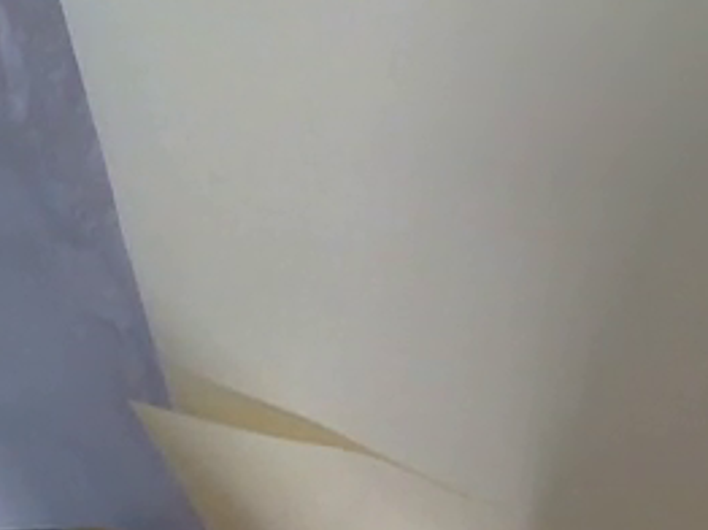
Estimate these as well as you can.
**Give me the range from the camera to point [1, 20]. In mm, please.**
Around 137 mm.

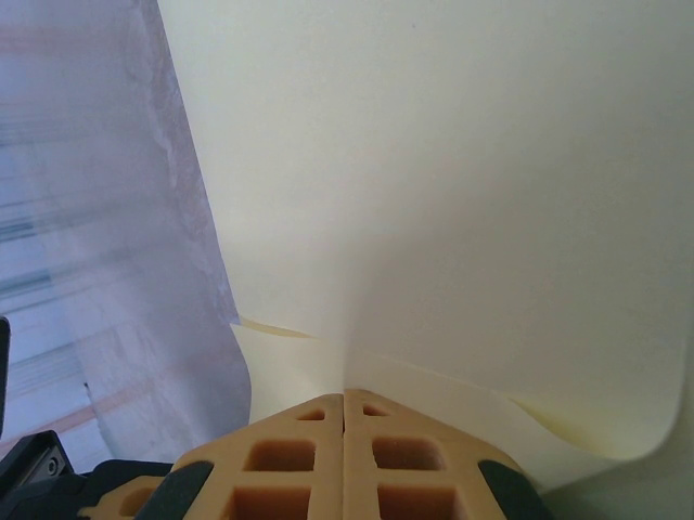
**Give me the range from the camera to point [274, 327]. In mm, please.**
Around 110 mm.

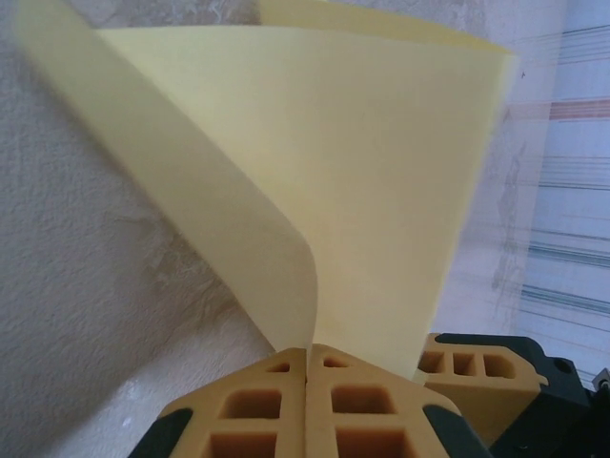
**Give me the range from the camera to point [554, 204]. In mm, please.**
Around 581 mm.

